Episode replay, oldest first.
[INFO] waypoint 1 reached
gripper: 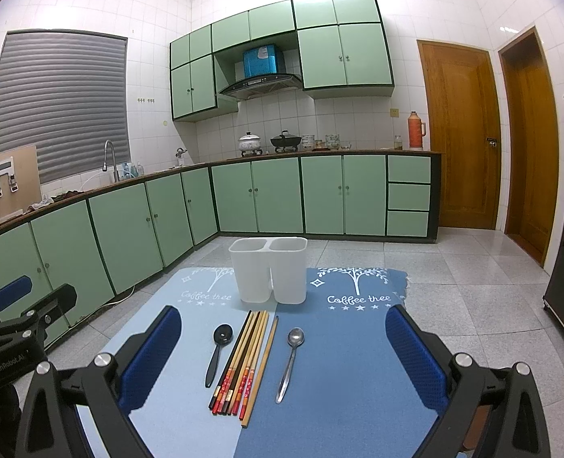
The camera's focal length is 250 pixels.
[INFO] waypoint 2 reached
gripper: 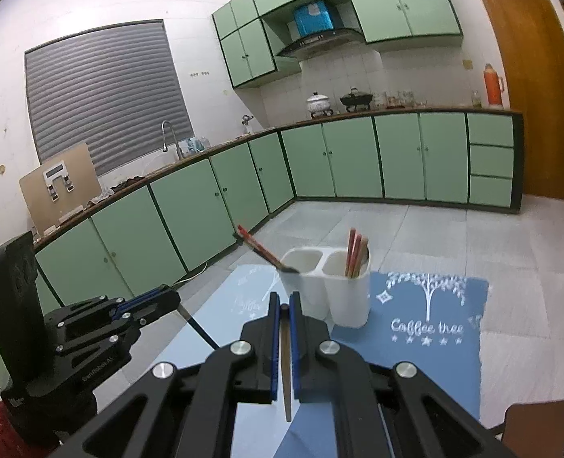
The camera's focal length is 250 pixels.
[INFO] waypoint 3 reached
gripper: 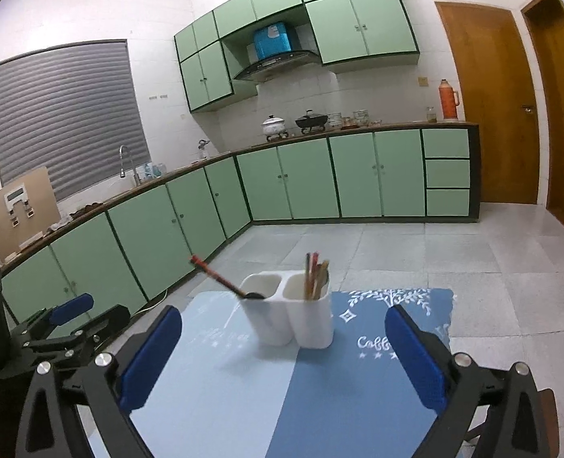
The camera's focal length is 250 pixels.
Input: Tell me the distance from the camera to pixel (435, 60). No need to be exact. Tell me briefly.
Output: Maybe 60 in.
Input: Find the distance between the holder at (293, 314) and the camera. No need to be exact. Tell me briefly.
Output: Estimated at 14 in.
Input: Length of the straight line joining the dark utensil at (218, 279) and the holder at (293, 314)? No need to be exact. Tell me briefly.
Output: roughly 5 in
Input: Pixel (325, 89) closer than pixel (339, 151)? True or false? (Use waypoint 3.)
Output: False.
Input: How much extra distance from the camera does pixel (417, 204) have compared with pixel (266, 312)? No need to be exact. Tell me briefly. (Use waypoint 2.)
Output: Something like 51 in.
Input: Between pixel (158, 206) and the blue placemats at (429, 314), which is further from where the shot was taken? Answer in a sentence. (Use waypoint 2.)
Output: My answer is pixel (158, 206).
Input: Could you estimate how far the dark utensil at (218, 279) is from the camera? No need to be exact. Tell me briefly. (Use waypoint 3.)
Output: Somewhere near 14 in.
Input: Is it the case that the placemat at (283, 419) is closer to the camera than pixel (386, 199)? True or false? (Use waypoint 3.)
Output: True.
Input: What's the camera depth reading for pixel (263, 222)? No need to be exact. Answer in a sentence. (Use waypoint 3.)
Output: Its depth is about 98 in.
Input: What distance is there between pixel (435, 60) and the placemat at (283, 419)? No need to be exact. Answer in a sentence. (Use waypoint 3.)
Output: It comes to 101 in.
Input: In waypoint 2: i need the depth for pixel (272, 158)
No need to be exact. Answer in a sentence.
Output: Its depth is about 88 in.
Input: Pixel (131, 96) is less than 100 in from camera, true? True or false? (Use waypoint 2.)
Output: True.
